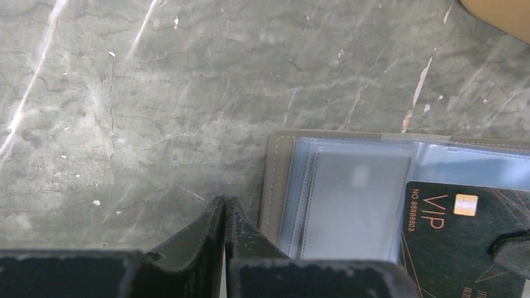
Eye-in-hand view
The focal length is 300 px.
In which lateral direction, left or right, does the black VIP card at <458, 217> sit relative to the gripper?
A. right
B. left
A

